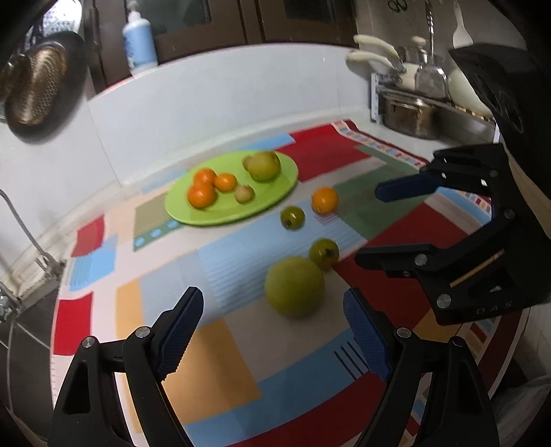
What depth would a depth sensor at the camera report for the green plate (centimeters)? Leave out the unit. Answer: 28.2
Width of the big green fruit located at [295, 283] please. (Unit: centimeters) Leave out the unit. Answer: 4.6
